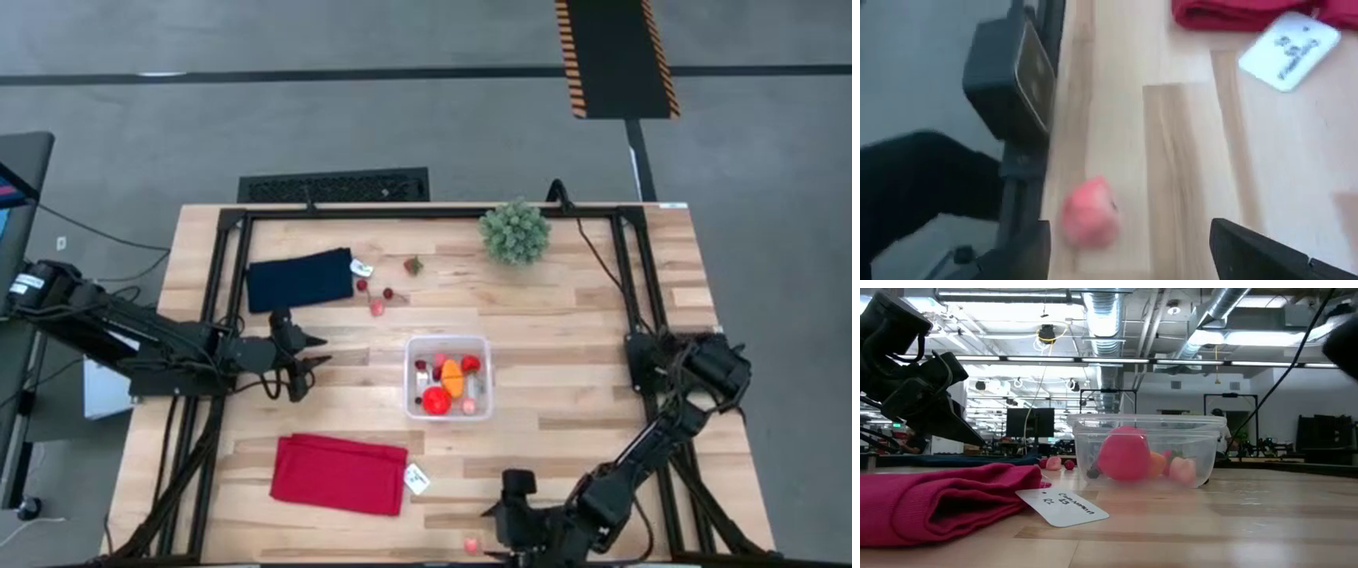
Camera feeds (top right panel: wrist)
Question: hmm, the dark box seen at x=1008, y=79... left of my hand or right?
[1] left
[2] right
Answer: 1

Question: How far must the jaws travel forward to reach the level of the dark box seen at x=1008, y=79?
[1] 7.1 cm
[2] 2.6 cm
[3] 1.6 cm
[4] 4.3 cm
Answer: 4

